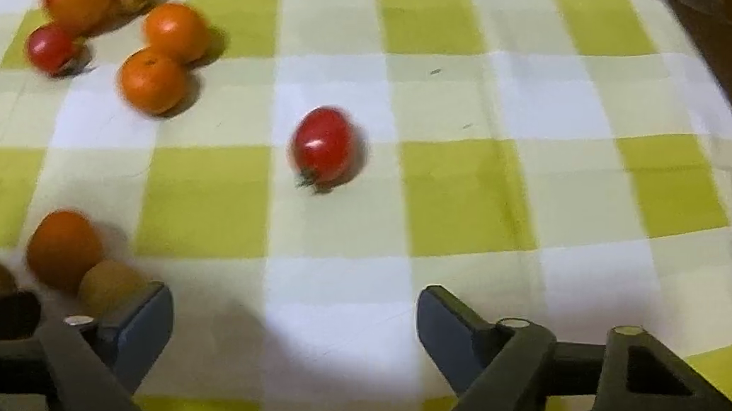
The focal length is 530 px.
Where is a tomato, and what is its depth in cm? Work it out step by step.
Location: (322, 148)
Edge pixels: (322, 107), (322, 186)
Size in the image = 186 - 107 = 79 px
Real size ≈ 3.3 cm
Depth = focal length * real size / size in the image = 530 * 3.3 / 79 = 22.1 cm
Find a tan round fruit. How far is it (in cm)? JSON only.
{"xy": [110, 285], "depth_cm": 17.7}
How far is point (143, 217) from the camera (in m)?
0.220
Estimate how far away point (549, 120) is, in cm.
23.6
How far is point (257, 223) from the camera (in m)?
0.217
